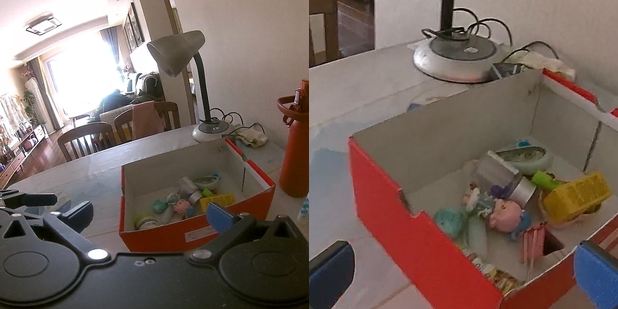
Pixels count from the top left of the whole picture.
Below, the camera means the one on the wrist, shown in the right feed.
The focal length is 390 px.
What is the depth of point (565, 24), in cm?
75.5
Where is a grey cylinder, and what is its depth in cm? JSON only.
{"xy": [505, 179], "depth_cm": 40.8}
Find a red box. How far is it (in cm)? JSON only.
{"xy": [449, 249], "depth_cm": 25.7}
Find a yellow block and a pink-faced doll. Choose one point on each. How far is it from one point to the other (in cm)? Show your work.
Yellow block: at (578, 194), depth ≈ 37.4 cm
Pink-faced doll: at (505, 215), depth ≈ 37.7 cm
Difference in the image plane ≈ 7.5 cm
Depth difference = 37.7 - 37.4 = 0.3 cm
Straight-line distance = √(difference in the image plane² + depth difference²) = √(7.5² + 0.3²) = 7.5 cm
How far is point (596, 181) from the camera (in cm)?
39.3
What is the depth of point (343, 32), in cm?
266.8
